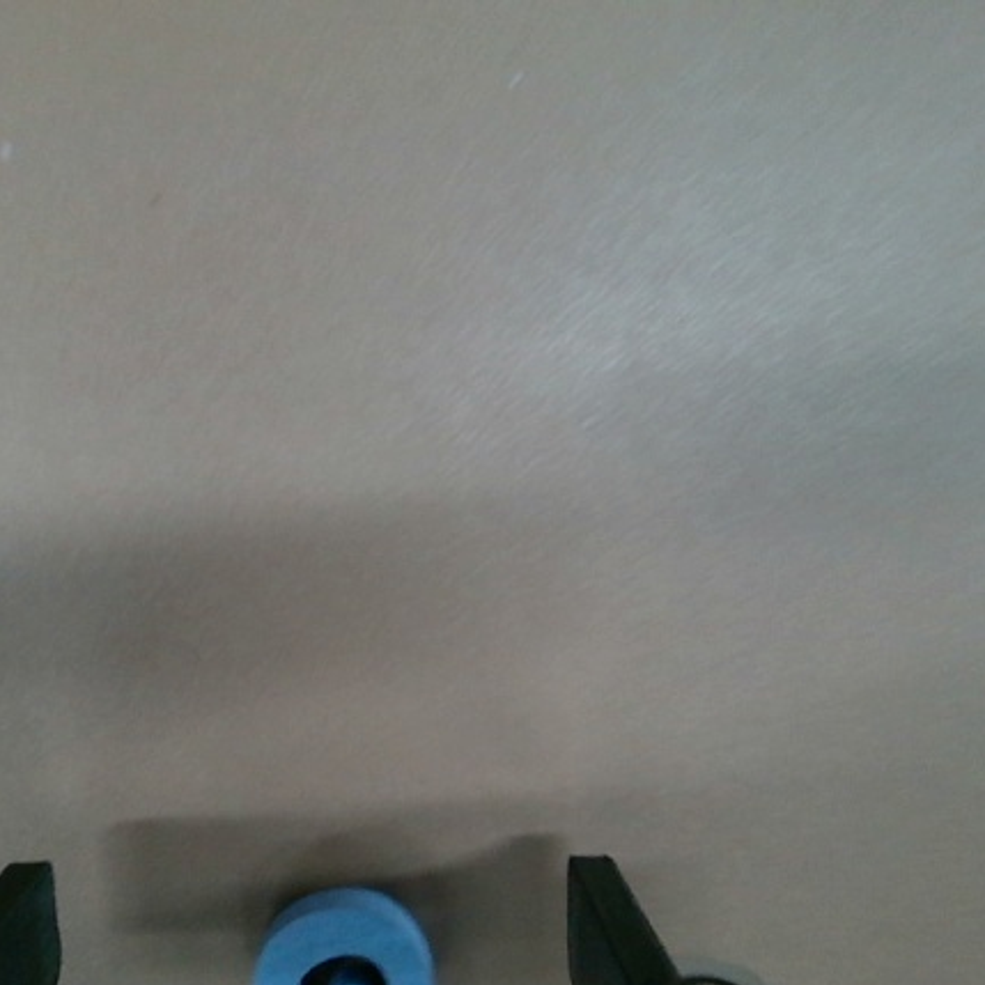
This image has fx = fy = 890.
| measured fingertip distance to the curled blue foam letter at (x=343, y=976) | 1.8 cm |
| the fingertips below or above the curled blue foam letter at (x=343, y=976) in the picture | above |
